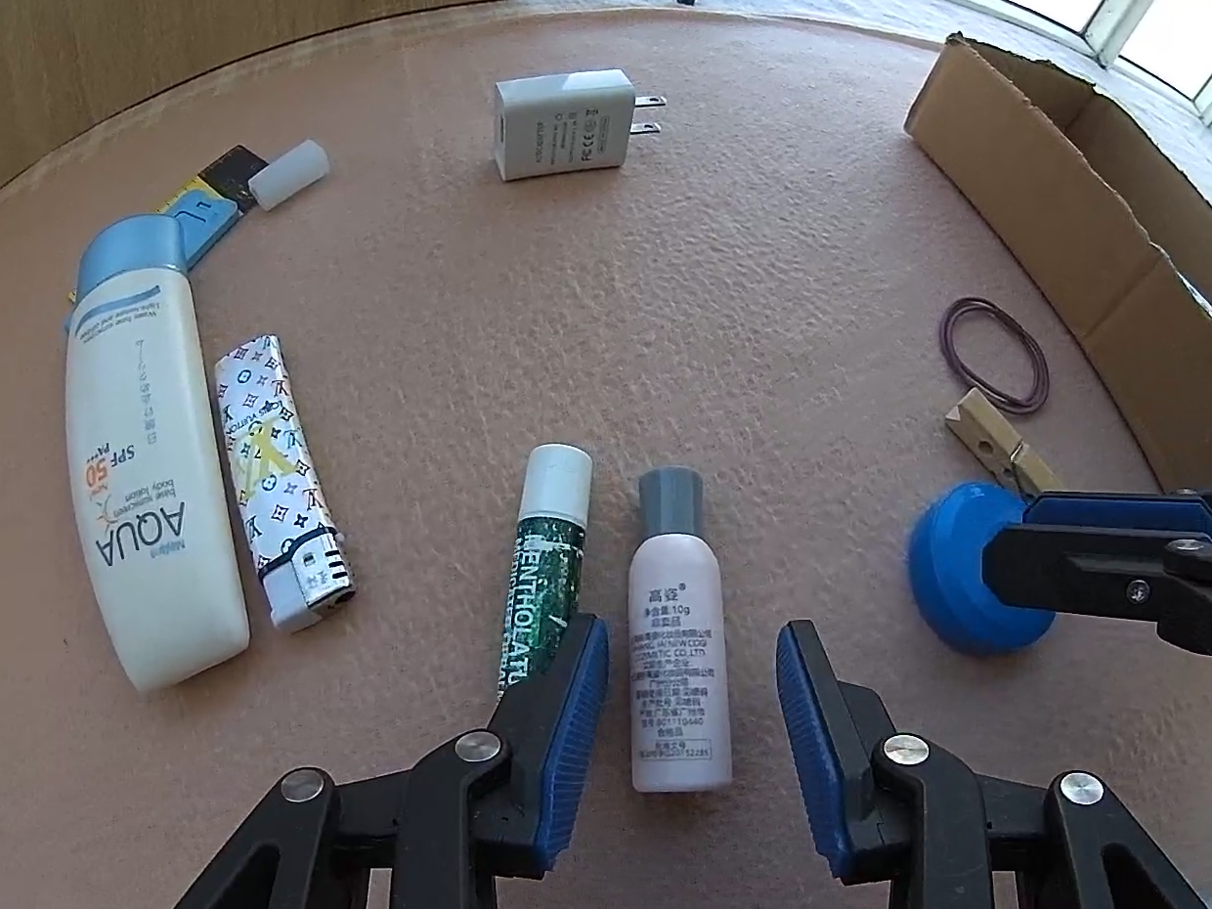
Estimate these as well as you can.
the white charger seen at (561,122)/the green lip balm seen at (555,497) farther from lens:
white charger
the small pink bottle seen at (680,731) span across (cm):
1.9
